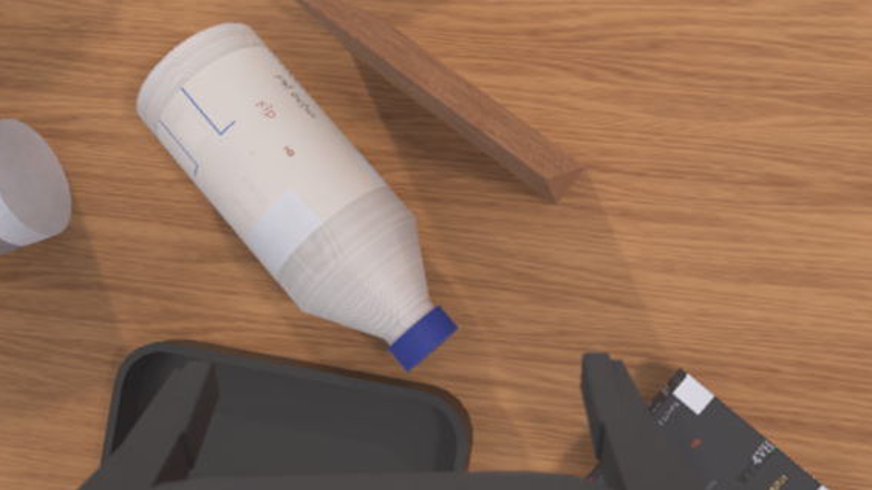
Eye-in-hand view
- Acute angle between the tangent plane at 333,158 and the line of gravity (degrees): 39
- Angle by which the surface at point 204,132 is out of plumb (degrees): 76
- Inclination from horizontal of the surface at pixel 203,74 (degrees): 14
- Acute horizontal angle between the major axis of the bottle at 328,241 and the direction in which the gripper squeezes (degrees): 50
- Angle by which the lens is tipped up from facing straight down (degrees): 10
